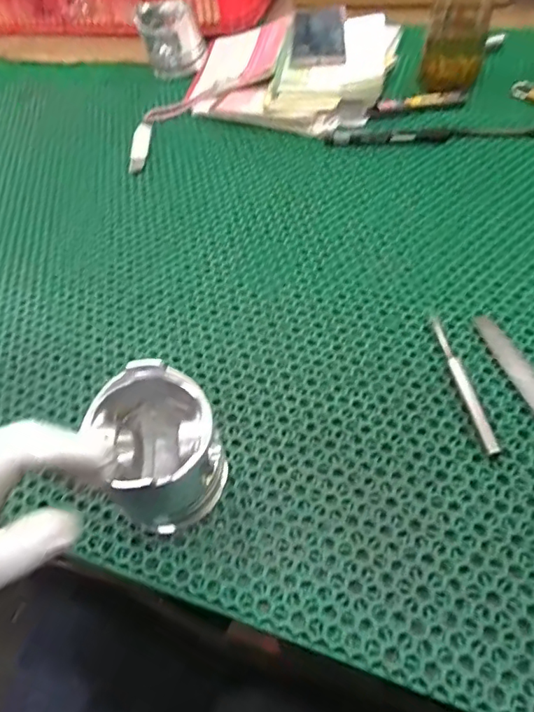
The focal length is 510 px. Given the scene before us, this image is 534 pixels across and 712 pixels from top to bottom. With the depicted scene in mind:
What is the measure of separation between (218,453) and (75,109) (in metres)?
0.74

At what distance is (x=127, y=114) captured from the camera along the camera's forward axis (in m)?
0.86

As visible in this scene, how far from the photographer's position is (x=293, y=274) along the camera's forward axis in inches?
20.14

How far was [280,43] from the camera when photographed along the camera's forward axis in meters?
0.73

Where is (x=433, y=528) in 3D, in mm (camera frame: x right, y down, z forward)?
(115, 120, 355)

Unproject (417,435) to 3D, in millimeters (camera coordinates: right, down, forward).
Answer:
(116, 61, 397)

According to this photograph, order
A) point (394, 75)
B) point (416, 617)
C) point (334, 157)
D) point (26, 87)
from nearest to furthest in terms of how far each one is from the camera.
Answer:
point (416, 617), point (334, 157), point (394, 75), point (26, 87)

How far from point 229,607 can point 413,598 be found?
0.12 meters

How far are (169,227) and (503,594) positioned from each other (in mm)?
462

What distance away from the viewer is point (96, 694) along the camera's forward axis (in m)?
0.43

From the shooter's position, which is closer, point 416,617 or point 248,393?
point 416,617

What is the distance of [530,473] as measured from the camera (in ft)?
1.23

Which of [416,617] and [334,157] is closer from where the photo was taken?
[416,617]

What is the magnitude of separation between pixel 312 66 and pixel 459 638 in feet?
2.16

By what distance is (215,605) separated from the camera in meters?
0.34

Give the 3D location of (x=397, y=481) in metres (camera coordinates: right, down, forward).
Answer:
(0.096, 0.092, 0.377)

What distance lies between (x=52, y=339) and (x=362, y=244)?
1.074 feet

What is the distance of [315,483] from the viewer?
0.38 meters

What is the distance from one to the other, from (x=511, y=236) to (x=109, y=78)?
71.0 centimetres

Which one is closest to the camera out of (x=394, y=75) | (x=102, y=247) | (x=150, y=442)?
(x=150, y=442)

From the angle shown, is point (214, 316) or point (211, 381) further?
point (214, 316)

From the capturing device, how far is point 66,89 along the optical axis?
2.771ft

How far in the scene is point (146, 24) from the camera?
752 millimetres
